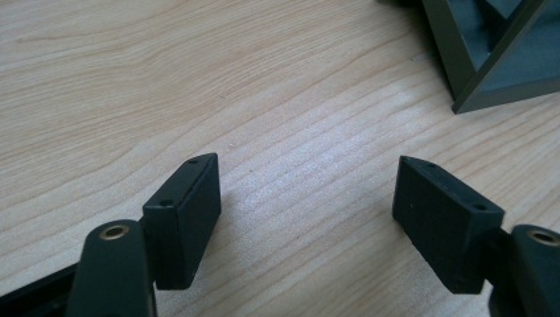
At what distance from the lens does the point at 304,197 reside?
108mm

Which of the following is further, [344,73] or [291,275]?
[344,73]

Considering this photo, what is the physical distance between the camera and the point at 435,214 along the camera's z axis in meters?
0.07

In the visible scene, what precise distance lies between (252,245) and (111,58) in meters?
0.12

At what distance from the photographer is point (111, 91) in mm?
133

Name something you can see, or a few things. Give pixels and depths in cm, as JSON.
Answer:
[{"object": "basket", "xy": [491, 56], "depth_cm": 10.6}]

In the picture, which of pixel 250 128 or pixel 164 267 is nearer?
pixel 164 267

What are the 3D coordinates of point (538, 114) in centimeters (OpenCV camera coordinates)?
(11.9, -2.0, 13.0)

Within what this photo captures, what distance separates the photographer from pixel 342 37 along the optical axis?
0.506 feet

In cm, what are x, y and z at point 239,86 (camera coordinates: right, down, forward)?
(-1.8, -3.4, 13.5)

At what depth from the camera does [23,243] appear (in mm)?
98

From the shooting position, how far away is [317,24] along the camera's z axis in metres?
0.16

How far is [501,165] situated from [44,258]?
0.17 meters

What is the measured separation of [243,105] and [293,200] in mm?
51

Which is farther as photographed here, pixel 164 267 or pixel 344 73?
pixel 344 73

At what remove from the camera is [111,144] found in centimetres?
11.8

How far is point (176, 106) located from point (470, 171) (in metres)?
0.13

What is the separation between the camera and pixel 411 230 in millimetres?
82
